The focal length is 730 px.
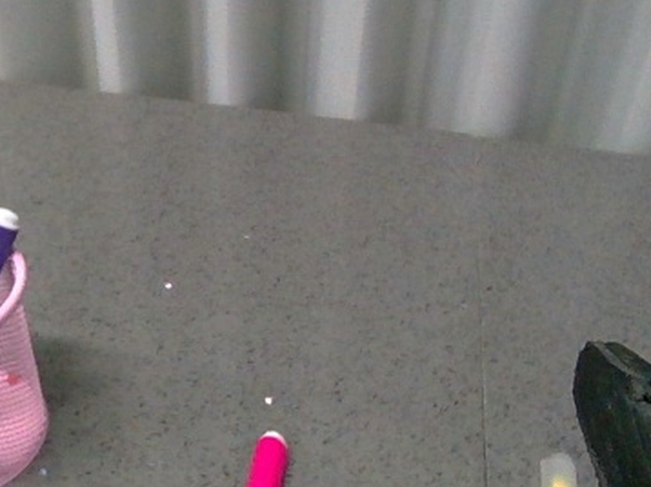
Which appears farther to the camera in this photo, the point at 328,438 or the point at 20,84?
the point at 20,84

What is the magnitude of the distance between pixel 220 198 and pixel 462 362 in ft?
0.72

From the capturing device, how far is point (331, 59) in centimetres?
65.6

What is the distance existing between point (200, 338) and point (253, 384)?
46mm

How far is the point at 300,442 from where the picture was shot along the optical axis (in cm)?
36.8

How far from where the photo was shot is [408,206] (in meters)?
0.56

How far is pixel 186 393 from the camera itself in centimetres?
38.6

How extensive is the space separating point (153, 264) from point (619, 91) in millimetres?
426

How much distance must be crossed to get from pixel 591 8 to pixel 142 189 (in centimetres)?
40.2

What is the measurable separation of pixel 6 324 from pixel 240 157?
13.17 inches

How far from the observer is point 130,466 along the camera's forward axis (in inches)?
13.60

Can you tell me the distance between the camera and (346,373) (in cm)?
41.0

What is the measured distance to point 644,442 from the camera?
9.3 centimetres

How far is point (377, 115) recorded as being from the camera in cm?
67.9

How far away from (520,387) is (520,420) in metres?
0.02

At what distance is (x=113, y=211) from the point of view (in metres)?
0.52

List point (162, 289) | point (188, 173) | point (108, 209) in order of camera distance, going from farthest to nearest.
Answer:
point (188, 173)
point (108, 209)
point (162, 289)

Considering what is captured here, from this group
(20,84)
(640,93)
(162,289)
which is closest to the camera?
(162,289)

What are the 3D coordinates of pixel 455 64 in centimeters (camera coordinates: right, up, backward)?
(11.5, 16.2, -66.3)

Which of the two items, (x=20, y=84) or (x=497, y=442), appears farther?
(x=20, y=84)

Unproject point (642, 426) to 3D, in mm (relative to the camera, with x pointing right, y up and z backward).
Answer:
(37, -22, -93)

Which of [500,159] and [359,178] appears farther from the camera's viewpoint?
[500,159]

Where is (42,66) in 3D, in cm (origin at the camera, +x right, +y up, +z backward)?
(-29.1, 18.3, -70.6)
